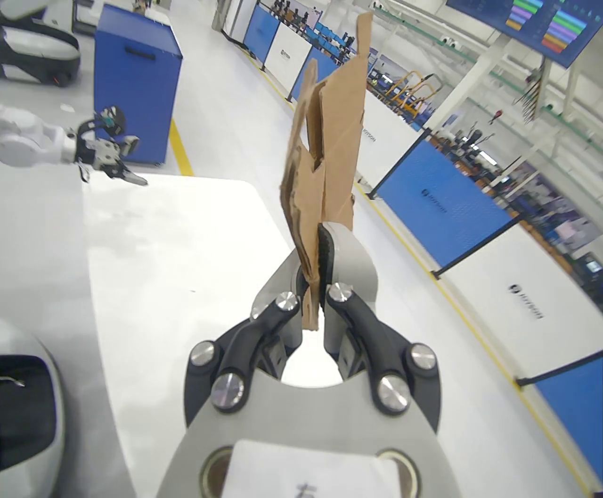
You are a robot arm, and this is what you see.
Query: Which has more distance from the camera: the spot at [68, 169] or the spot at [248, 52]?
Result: The spot at [248, 52]
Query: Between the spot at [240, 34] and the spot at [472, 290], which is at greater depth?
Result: The spot at [240, 34]
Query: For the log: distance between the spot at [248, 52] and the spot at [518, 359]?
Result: 786 cm
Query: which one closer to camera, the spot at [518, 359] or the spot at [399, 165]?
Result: The spot at [518, 359]
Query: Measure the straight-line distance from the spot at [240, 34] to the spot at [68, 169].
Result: 606 cm
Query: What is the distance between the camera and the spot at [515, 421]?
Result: 205 cm
